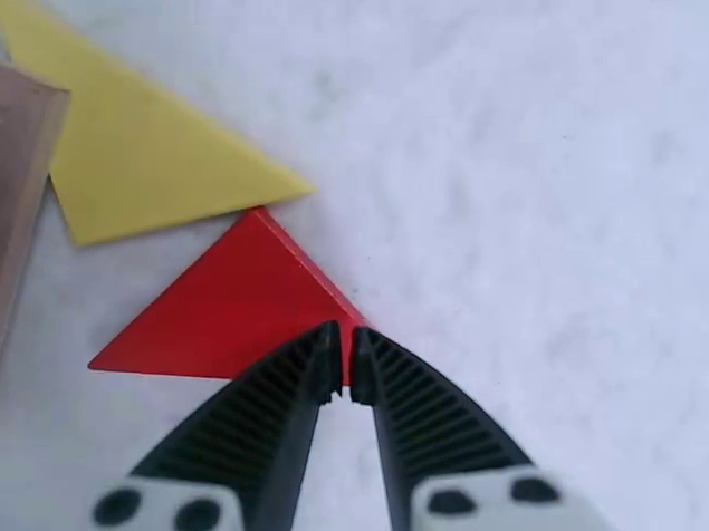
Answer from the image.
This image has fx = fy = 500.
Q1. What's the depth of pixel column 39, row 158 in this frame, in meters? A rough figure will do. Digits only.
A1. 0.14

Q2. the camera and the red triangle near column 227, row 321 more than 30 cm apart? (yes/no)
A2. No

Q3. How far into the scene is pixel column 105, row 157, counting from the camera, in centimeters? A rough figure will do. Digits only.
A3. 14

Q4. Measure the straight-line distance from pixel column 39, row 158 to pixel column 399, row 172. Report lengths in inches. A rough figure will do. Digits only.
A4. 4

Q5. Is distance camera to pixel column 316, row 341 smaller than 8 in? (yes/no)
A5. Yes

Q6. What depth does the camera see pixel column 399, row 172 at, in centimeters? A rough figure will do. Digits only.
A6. 14

